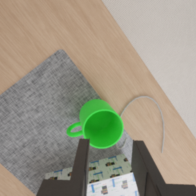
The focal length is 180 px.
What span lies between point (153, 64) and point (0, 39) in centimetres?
120.2

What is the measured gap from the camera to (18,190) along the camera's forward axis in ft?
1.579

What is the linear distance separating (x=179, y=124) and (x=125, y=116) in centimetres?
16.8

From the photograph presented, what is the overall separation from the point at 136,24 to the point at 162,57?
0.329m

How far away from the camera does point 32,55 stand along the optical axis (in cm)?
41.2

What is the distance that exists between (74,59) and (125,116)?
0.673 ft

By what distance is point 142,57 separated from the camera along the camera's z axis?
4.477 feet

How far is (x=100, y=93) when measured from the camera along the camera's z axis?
461 mm

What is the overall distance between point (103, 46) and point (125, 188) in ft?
1.151

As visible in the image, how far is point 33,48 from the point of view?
409 millimetres

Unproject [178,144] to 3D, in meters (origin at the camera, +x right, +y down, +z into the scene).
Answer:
(0.243, 0.139, 0.539)

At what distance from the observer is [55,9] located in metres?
0.399

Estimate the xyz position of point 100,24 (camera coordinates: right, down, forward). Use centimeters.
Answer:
(0.5, -17.5, 42.3)

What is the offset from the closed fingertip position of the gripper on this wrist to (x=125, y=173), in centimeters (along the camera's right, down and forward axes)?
(5.8, 14.6, 31.0)

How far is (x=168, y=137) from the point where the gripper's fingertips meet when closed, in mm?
461

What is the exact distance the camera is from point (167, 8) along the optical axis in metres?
1.317

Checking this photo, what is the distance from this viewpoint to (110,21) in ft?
1.396

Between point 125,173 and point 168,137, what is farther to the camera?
point 168,137

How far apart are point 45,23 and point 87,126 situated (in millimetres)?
271

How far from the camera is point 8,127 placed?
437 mm

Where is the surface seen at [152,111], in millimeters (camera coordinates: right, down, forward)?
(152, 37, 499)
